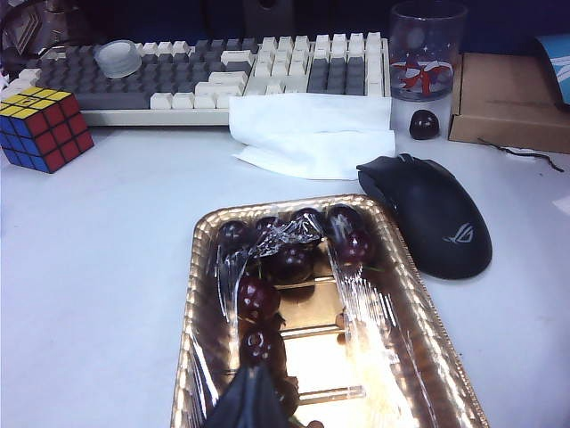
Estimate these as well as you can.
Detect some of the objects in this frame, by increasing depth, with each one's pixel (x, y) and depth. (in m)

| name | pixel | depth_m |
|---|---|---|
| dark red cherry | [287, 393] | 0.201 |
| gold plastic tray | [436, 387] | 0.201 |
| dark red cherry | [260, 343] | 0.213 |
| dark red cherry | [258, 300] | 0.233 |
| dark red cherry | [293, 263] | 0.251 |
| dark red cherry | [357, 246] | 0.258 |
| black computer mouse | [444, 232] | 0.266 |
| dark red cherry | [235, 234] | 0.271 |
| dark red cherry | [342, 219] | 0.272 |
| dark red cherry | [263, 226] | 0.275 |
| dark red cherry | [302, 212] | 0.280 |
| rubik's cube | [42, 129] | 0.371 |
| white tissue | [309, 135] | 0.376 |
| dark red cherry | [424, 125] | 0.393 |
| brown cardboard box | [500, 100] | 0.399 |
| clear drinking glass | [425, 40] | 0.426 |
| computer keyboard | [177, 83] | 0.442 |
| clear plastic lid | [116, 59] | 0.451 |

